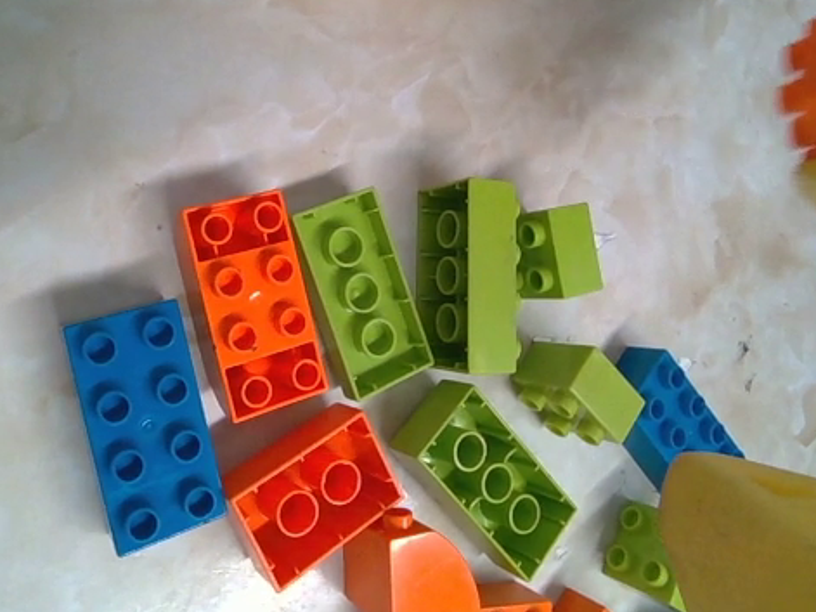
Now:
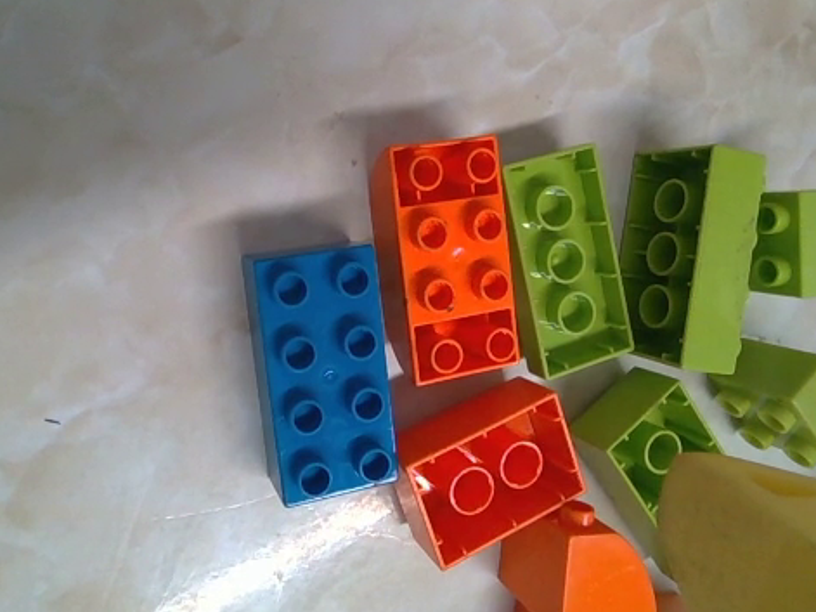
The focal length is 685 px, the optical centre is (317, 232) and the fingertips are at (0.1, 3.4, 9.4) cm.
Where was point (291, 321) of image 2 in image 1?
[105, 379]
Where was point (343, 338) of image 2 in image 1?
[156, 388]
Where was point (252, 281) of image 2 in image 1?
[65, 346]
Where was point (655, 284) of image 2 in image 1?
[445, 303]
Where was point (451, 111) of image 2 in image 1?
[246, 171]
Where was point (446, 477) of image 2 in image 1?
[271, 504]
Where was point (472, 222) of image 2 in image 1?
[265, 268]
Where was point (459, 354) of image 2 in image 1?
[268, 388]
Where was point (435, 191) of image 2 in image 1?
[228, 244]
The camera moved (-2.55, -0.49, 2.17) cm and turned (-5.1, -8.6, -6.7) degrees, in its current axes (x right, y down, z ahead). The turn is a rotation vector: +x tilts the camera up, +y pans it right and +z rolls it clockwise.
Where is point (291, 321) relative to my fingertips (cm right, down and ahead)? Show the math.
In image 1: (105, 379)
Lens distortion: small
With the camera's turn undone = (105, 379) rotated by (5.1, 8.6, 6.7) degrees = (204, 294)
Disparity in x = 204 - 291 = -87 px
Pixels from centre = 204 - 317 = -113 px
Depth = (focal length × move right - pixels from centre × move ahead) / disparity = (685 × (-2.55) - (-113) × 2.17) / (-87) = (-1746.75 - (-245.21)) / (-87) = -1501.54 / (-87) = 17.3 cm
Right of the camera = (x - centre x) × depth / focal length = (291 - 317) × 17.3 / 685 = -0.7 cm
Down from the camera = (y - centre y) × depth / focal length = (321 - 232) × 17.3 / 685 = 2.2 cm
Offset = (right, down, depth) - fingertips = (-0.7, 2.2, 17.3) - (0.1, 3.4, 9.4) = (-0.8, -1.2, 7.9) cm
Between the fingers? no
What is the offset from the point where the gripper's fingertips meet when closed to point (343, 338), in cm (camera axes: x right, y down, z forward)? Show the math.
In image 1: (156, 388)
Lens distortion: small
With the camera's turn undone = (156, 388) rotated by (5.1, 8.6, 6.7) degrees = (250, 309)
Disparity in x = 250 - 343 = -93 px
Pixels from centre = 250 - 317 = -67 px
Depth = (focal length × move right - pixels from centre × move ahead) / disparity = (685 × (-2.55) - (-67) × 2.17) / (-93) = (-1746.75 - (-145.39)) / (-93) = -1601.36 / (-93) = 17.2 cm
Right of the camera = (x - centre x) × depth / focal length = (343 - 317) × 17.2 / 685 = 0.7 cm
Down from the camera = (y - centre y) × depth / focal length = (338 - 232) × 17.2 / 685 = 2.7 cm
Offset = (right, down, depth) - fingertips = (0.7, 2.7, 17.2) - (0.1, 3.4, 9.4) = (0.6, -0.7, 7.8) cm
Between the fingers? no
